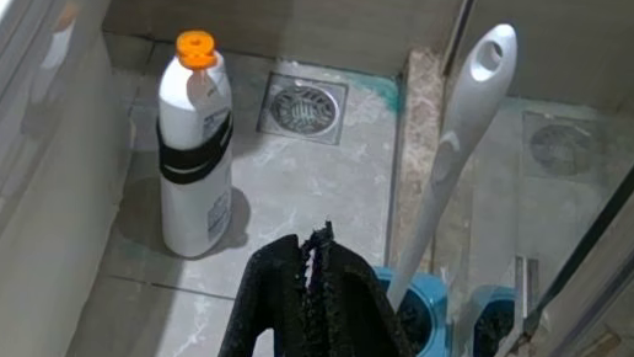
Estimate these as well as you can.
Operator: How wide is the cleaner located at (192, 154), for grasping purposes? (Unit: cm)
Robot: approximately 6.8 cm
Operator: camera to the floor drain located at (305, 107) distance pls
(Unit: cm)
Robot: approximately 96.5 cm
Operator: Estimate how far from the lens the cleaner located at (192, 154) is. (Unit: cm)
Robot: approximately 70.9 cm
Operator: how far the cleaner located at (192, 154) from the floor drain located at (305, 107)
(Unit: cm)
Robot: approximately 30.4 cm
